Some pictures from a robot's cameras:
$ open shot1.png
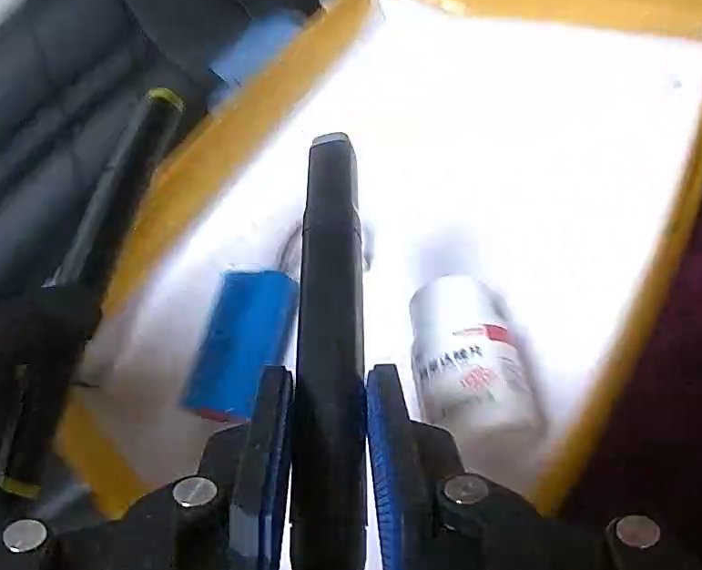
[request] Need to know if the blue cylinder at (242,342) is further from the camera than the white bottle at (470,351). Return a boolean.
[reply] true
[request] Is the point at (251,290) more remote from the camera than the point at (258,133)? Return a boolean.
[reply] false
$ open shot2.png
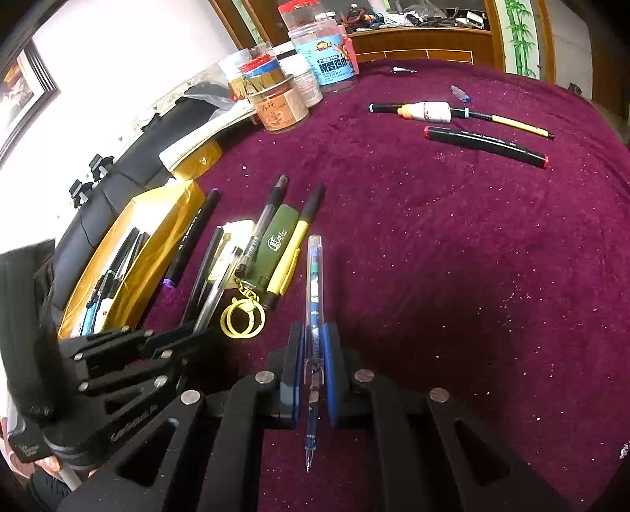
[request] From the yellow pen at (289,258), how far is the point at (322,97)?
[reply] 383 mm
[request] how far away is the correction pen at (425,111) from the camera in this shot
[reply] 232 mm
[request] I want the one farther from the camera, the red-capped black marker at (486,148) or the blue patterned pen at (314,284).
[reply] the red-capped black marker
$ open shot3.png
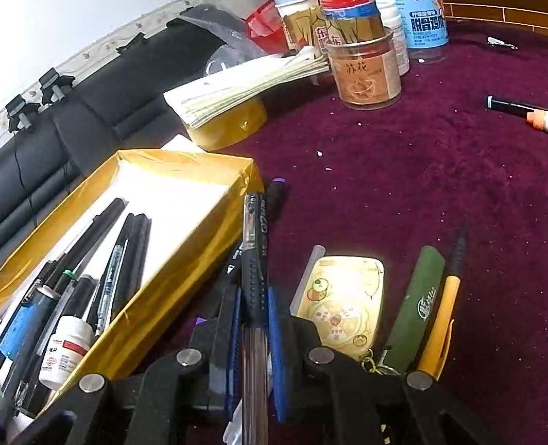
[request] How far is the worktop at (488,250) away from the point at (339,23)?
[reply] 261 mm
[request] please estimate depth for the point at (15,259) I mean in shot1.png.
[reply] 989 mm
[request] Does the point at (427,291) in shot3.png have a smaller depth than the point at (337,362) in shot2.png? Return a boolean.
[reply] false
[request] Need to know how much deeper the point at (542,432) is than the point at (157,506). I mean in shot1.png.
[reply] 93 mm
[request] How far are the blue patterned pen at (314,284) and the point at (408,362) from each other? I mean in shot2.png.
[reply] 71 mm
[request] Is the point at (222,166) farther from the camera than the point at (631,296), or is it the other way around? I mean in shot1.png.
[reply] the point at (222,166)
